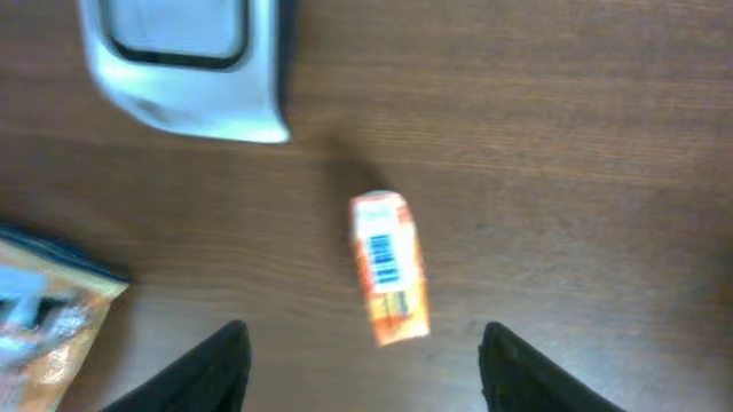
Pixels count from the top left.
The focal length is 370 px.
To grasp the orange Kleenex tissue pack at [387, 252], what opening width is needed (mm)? It measures about 33 millimeters.
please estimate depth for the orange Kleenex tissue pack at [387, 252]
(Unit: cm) Around 18.4 centimeters.
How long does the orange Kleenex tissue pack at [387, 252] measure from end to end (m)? 0.075 meters.
